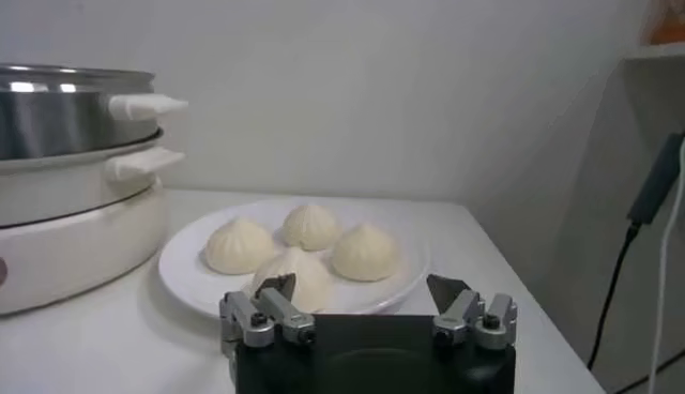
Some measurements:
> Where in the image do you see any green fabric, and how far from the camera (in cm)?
This photo doesn't show any green fabric.
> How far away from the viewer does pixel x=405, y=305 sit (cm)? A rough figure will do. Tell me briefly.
Depth: 36 centimetres.
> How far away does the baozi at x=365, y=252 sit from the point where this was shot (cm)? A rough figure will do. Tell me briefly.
The camera is 38 centimetres from the baozi at x=365, y=252.
